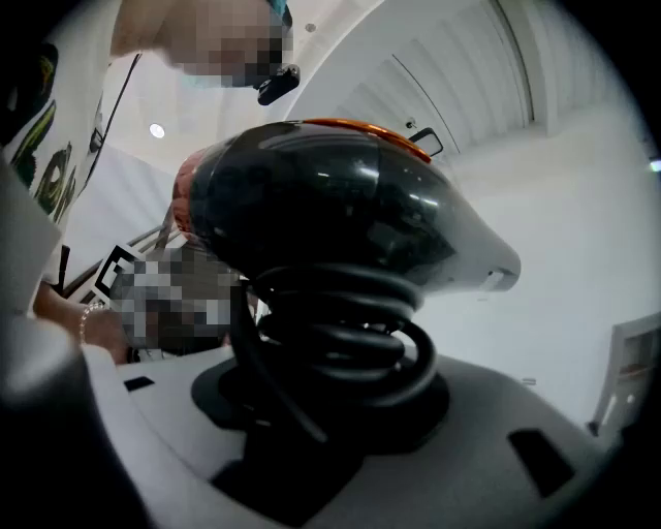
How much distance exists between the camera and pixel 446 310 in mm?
1043

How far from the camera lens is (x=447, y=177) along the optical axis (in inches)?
46.03

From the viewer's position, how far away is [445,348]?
966mm

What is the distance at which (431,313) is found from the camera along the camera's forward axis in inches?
44.87

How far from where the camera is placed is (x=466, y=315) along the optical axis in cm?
90.9

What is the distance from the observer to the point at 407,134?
1.025m

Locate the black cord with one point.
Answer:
[341,332]

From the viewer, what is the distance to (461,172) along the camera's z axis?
41.65 inches

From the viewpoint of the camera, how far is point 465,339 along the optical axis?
2.851 ft
